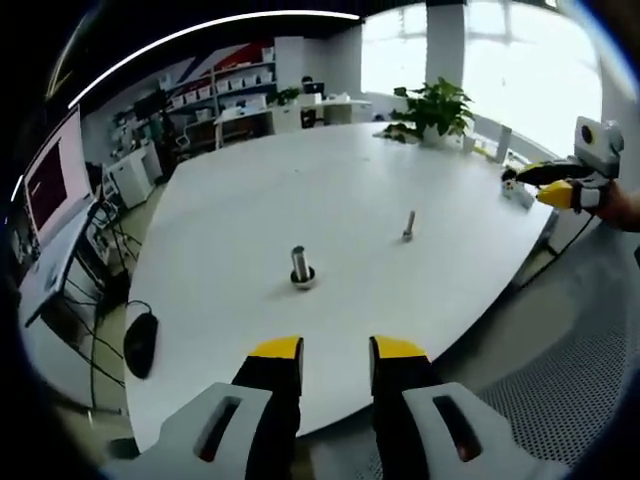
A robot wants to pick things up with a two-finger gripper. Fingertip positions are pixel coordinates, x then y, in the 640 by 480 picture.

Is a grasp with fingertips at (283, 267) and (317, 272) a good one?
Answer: Yes

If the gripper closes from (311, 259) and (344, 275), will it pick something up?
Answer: No

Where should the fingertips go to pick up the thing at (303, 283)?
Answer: [[286, 258], [316, 276]]

